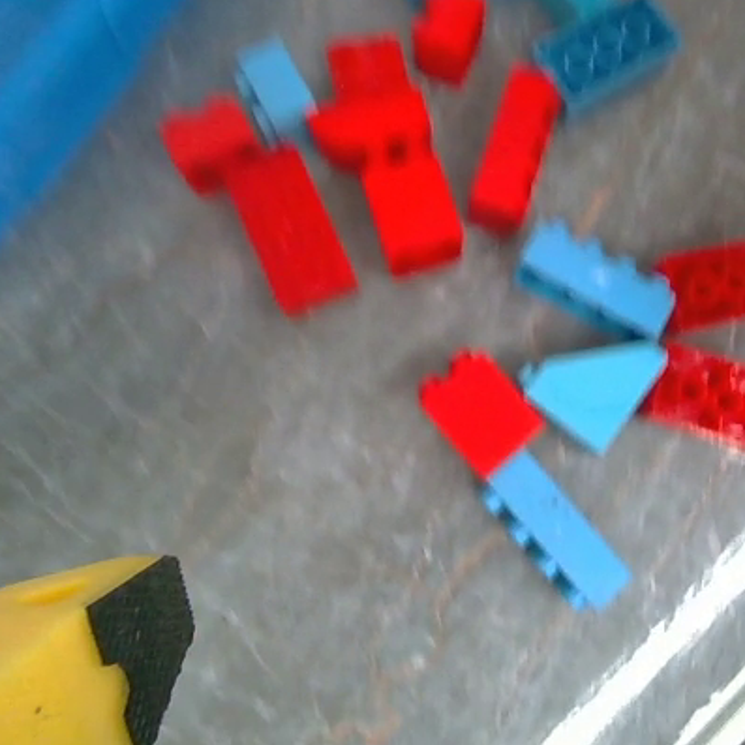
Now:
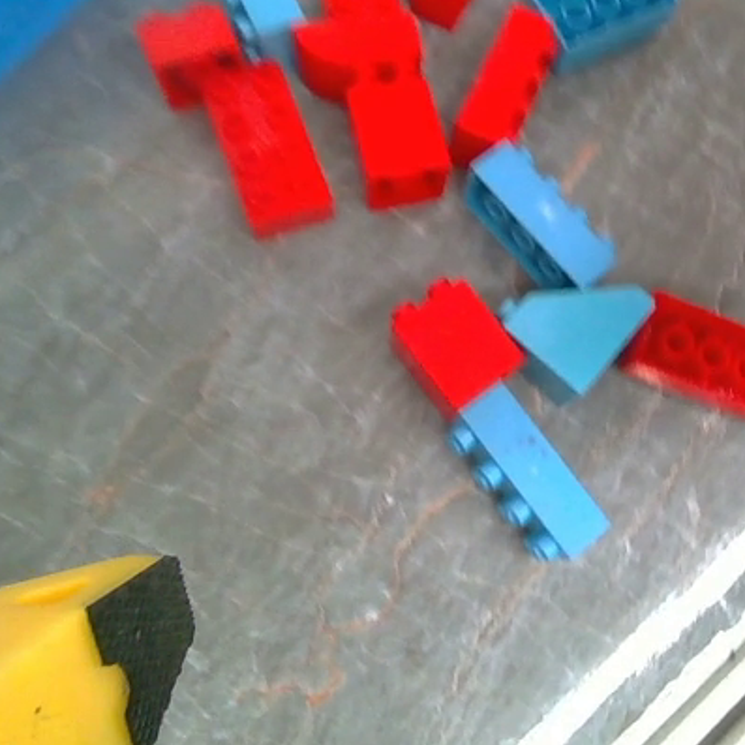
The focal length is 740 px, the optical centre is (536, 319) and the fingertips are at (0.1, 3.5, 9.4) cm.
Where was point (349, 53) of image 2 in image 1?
[360, 134]
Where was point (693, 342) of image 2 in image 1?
[707, 390]
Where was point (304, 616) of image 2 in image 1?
[358, 665]
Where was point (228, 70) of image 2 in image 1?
[248, 159]
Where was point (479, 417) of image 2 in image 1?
[504, 483]
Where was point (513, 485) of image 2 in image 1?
[540, 544]
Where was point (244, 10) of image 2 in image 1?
[258, 100]
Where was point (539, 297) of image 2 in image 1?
[555, 363]
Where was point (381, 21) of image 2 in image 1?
[388, 102]
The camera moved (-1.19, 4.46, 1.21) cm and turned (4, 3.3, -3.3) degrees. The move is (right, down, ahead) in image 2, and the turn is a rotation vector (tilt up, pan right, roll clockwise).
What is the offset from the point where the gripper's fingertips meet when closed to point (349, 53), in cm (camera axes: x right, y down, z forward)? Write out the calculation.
Same point in image 1: (360, 134)
Lens distortion: small
With the camera's turn undone = (360, 134) rotated by (-4, -3.3, 3.3) degrees = (327, 175)
Parallax in y = 175 - 53 = 122 px
Pixels from centre = 175 - 319 = -144 px
Depth = (focal length × move down - pixels from centre × move ahead) / parallax = (740 × 4.46 - (-144) × 1.21) / 122 = (3300.4 - (-174.24)) / 122 = 3474.64 / 122 = 28.5 cm
Right of the camera = (x - centre x) × depth / focal length = (349 - 536) × 28.5 / 740 = -7.2 cm
Down from the camera = (y - centre y) × depth / focal length = (53 - 319) × 28.5 / 740 = -10.2 cm
Offset = (right, down, depth) - fingertips = (-7.2, -10.2, 28.5) - (0.1, 3.5, 9.4) = (-7.3, -13.7, 19.1) cm
Is that point where the fingertips would close? no
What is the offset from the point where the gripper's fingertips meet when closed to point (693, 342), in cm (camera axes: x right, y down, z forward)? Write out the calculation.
Same point in image 1: (707, 390)
Lens distortion: small
With the camera's turn undone = (707, 390) rotated by (-4, -3.3, 3.3) degrees = (658, 450)
Parallax in y = 450 - 342 = 108 px
Pixels from centre = 450 - 319 = 131 px
Depth = (focal length × move down - pixels from centre × move ahead) / parallax = (740 × 4.46 - 131 × 1.21) / 108 = (3300.4 - 158.51) / 108 = 3141.89 / 108 = 29.1 cm
Right of the camera = (x - centre x) × depth / focal length = (693 - 536) × 29.1 / 740 = 6.2 cm
Down from the camera = (y - centre y) × depth / focal length = (342 - 319) × 29.1 / 740 = 0.9 cm
Offset = (right, down, depth) - fingertips = (6.2, 0.9, 29.1) - (0.1, 3.5, 9.4) = (6.1, -2.6, 19.7) cm
Is that point where the fingertips would close? no
